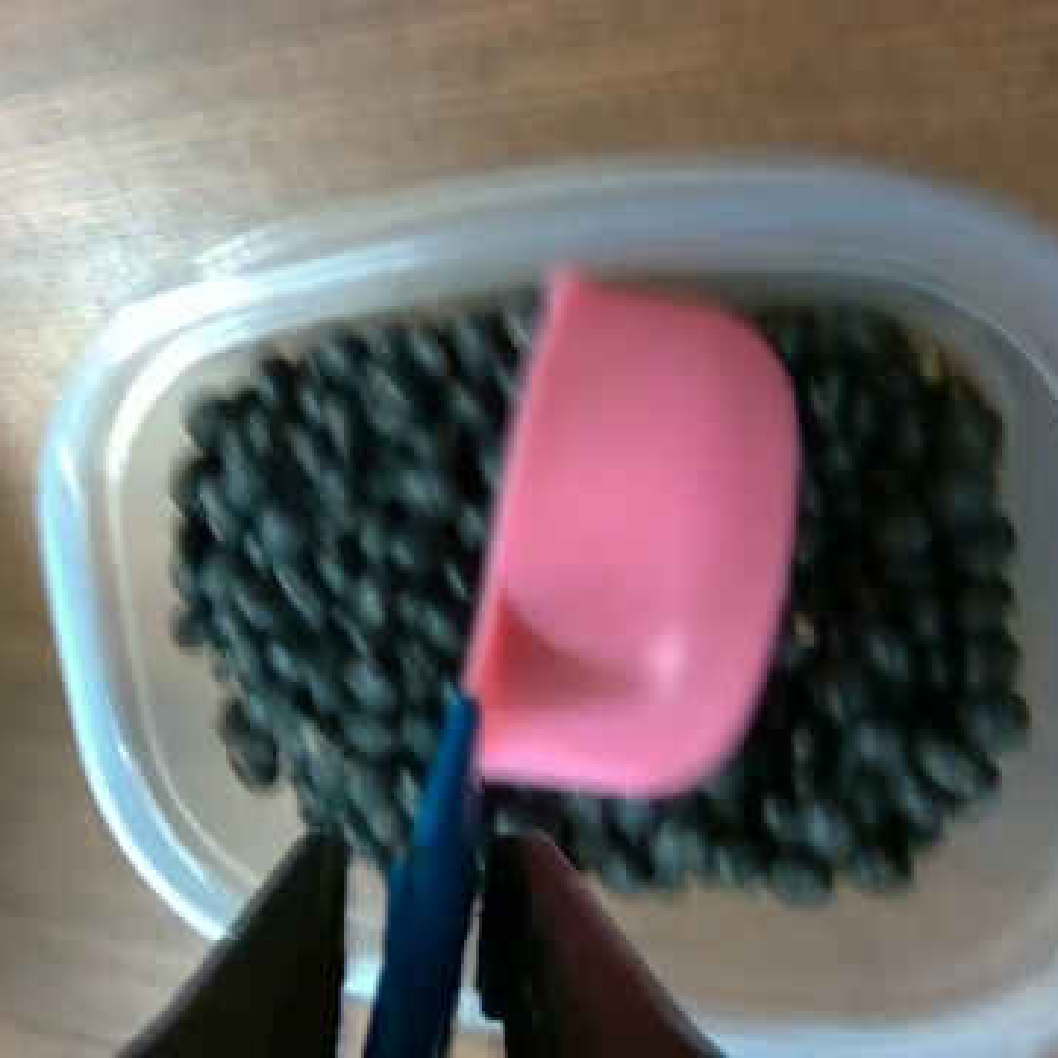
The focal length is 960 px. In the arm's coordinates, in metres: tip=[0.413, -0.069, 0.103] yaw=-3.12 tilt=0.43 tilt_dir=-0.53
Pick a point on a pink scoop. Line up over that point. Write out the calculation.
Pink scoop: at (636, 568)
Where the gripper would land: (519, 746)
Error right in the picture ≈ 0.014 m
Error up in the picture ≈ 0.025 m
Picture right, in the arm's axes = (cos(yaw), sin(yaw)) = (cos(-3.12), sin(-3.12)) = (-1.000, -0.022)
Picture up, in the arm's axes = (-sin(yaw), cos(yaw)) = (0.022, -1.000)
Move = error right × picture right + error up × picture up = 0.014 × (-1.000, -0.022) + 0.025 × (0.022, -1.000) = (-0.013, -0.025) m
New position = tip + move = (0.413, -0.069) + (-0.013, -0.025) = (0.400, -0.094) m
Length of the move = √((-0.013)² + (-0.025)²) = 0.028 m
Lined up before moving (within 0.02 m)? 0.028 ≥ 0.02, so no
